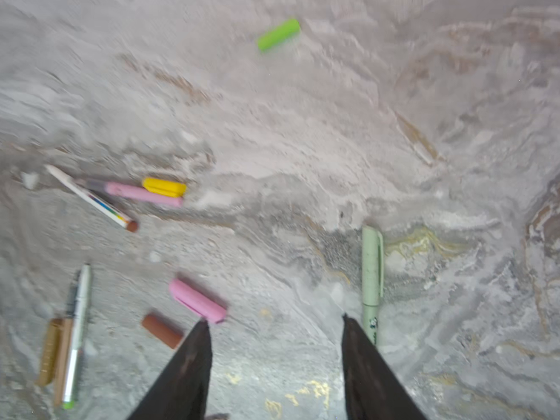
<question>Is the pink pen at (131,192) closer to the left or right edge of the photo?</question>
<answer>left</answer>
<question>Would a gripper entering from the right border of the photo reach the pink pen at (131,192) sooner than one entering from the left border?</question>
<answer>no</answer>
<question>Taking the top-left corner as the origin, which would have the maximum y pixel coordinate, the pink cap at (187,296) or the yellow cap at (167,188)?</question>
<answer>the pink cap</answer>
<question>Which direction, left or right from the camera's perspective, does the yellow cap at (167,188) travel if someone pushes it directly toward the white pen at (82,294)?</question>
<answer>left</answer>
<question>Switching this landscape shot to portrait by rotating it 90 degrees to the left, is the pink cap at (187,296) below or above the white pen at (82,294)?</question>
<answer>above</answer>
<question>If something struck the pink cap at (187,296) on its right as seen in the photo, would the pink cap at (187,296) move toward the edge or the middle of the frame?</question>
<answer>the edge</answer>
